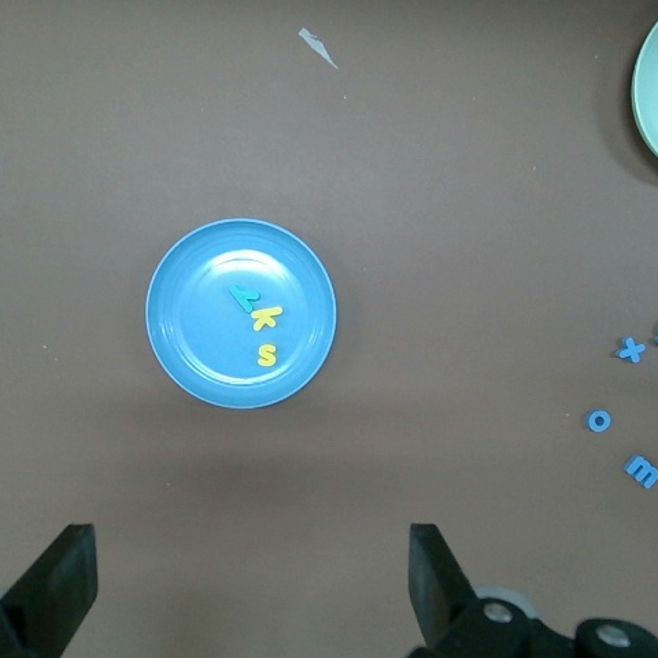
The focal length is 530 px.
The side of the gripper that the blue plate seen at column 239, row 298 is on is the left.
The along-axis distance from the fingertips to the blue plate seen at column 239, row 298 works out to 40.8 centimetres.
